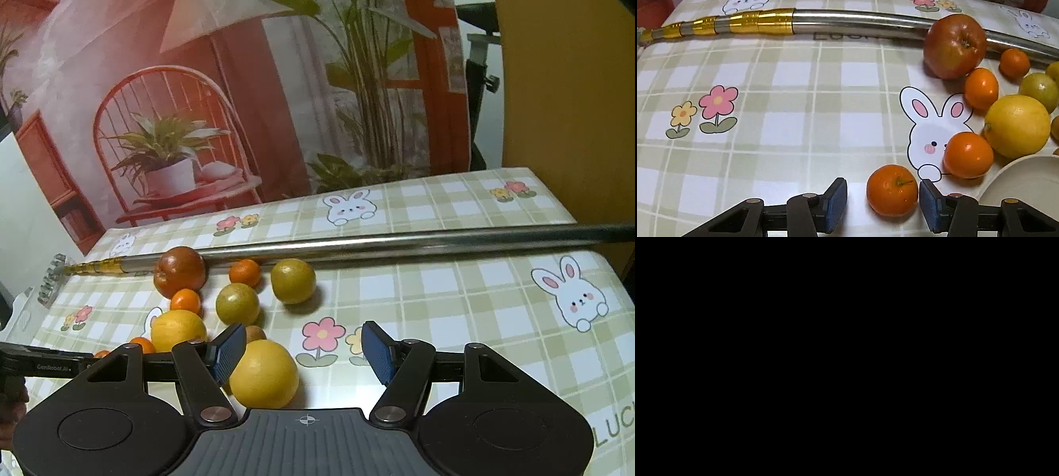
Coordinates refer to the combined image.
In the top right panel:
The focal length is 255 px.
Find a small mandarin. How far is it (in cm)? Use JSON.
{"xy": [892, 190], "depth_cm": 15.3}
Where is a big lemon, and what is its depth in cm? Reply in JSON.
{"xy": [1017, 126], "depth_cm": 17.8}
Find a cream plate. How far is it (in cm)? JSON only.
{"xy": [1054, 193], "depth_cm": 18.5}
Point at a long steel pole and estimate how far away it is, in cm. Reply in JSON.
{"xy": [860, 19], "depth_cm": 25.2}
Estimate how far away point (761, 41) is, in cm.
24.8
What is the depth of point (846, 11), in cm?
25.2
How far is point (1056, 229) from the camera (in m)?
0.064
